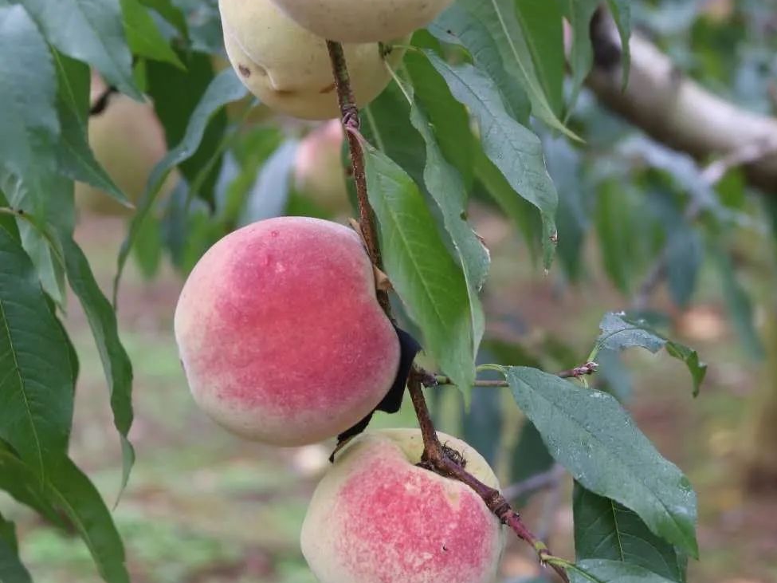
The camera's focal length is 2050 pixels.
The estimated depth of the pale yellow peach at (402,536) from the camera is 59.4 cm.
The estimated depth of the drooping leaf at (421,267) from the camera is 59.0 cm.
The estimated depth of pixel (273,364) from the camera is 59.9 cm.
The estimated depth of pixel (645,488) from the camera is 59.6 cm.
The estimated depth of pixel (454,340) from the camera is 58.7 cm.
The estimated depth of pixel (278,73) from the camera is 62.4 cm.
